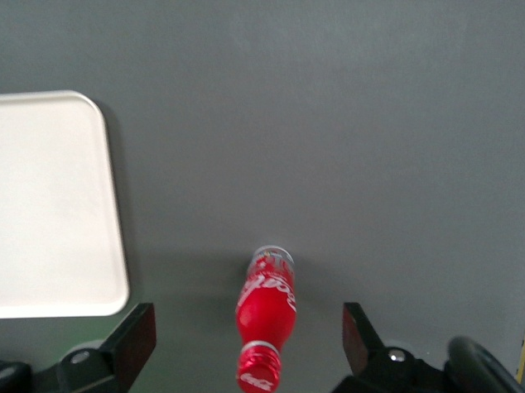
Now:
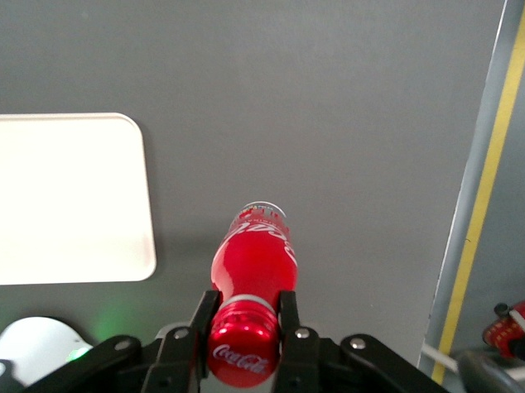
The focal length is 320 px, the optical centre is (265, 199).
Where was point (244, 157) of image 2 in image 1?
[243, 146]
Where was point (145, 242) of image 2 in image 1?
[113, 266]
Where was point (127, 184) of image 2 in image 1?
[88, 188]
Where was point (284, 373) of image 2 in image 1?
on the gripper
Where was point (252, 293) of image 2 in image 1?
moved
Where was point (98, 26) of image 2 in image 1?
out of view
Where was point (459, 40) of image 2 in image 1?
out of view
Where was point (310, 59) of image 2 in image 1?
out of view
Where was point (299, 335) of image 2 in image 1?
on the gripper
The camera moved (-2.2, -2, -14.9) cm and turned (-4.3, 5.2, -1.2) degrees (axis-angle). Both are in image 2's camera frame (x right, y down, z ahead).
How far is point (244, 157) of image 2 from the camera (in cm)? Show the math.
Match in image 1: (243, 146)
Lens distortion: small
Without the rotation = (243, 146) rotated by (4.3, -5.2, 1.2) degrees = (214, 119)
Disparity in y = 119 - 157 = -38 px
Pixels from centre = 119 - 199 = -80 px
Depth = (focal length * move down - pixels from centre * move ahead) / disparity = (320 * (-2) - (-80) * (-14.9)) / (-38) = (-640 - 1192) / (-38) = -1832 / (-38) = 48.2 cm
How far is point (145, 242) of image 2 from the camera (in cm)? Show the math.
Match in image 1: (113, 266)
Lens distortion: small
Without the rotation = (113, 266) rotated by (4.3, -5.2, 1.2) degrees = (77, 240)
Disparity in x = 77 - 145 = -68 px
Pixels from centre = 77 - 265 = -188 px
Depth = (focal length * move right - pixels from centre * move ahead) / disparity = (320 * (-2.2) - (-188) * (-14.9)) / (-68) = (-704 - 2801.2) / (-68) = -3505.2 / (-68) = 51.5 cm
